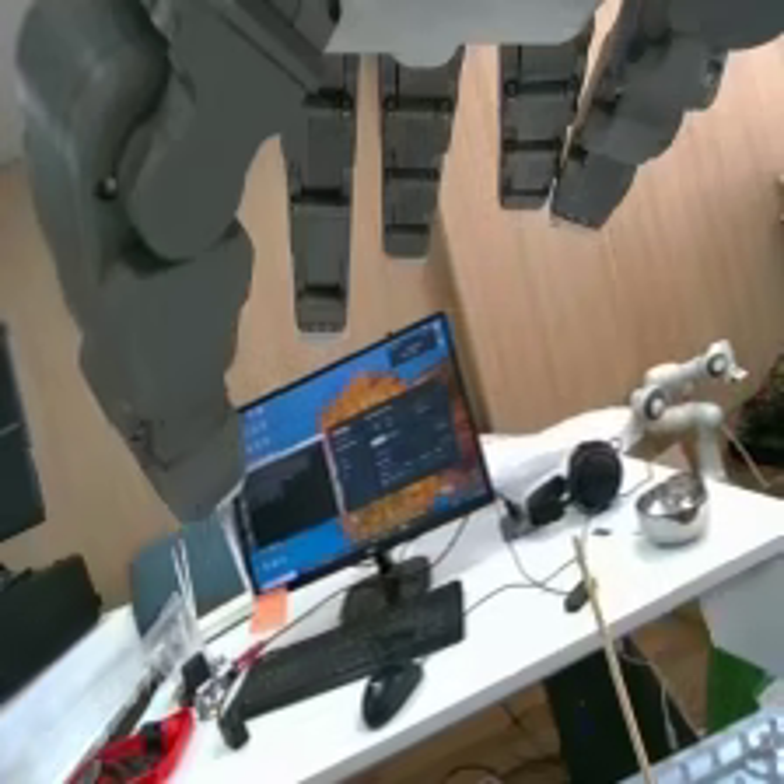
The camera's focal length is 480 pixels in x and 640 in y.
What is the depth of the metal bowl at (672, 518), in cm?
76.7
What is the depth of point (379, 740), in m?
0.643
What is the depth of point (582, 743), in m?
0.902
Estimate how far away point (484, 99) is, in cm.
250.3
